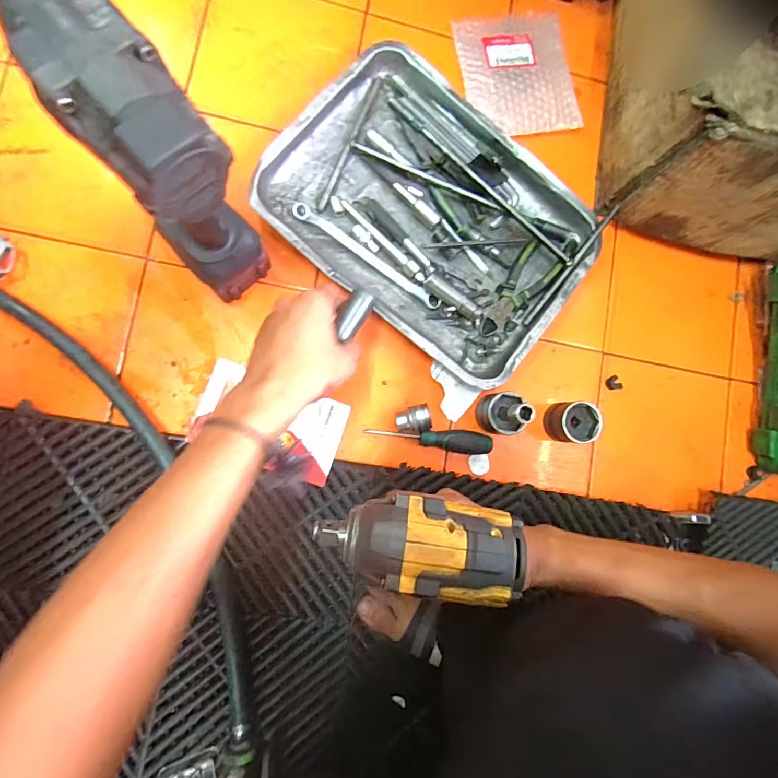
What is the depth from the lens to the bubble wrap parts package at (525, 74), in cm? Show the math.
Edge pixels: (506, 15), (531, 135)
Real size across the view ≈ 16.9 cm
Size in the image = √((531 - 506)² + (135 - 15)²) = 123 px
Focal length ≈ 410 px
Depth = focal length · real size / size in the image = 410 · 16.9 / 123 = 56.3 cm
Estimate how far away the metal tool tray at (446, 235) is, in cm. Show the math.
Edge pixels: (305, 108), (553, 322)
Real size across the view ≈ 41.5 cm
Size in the image = √((553 - 305)² + (322 - 108)²) = 328 px
Depth = focal length · real size / size in the image = 410 · 41.5 / 328 = 51.9 cm
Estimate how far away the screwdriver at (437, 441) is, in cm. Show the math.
Edge pixels: (365, 429), (491, 452)
Real size across the view ≈ 15.7 cm
Size in the image = √((491 - 365)² + (452 - 429)²) = 128 px
Depth = focal length · real size / size in the image = 410 · 15.7 / 128 = 50.3 cm
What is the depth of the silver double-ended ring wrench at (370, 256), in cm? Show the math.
Edge pixels: (291, 205), (440, 306)
Real size across the view ≈ 22.0 cm
Size in the image = √((440 - 291)² + (306 - 205)²) = 180 px
Depth = focal length · real size / size in the image = 410 · 22.0 / 180 = 50.1 cm
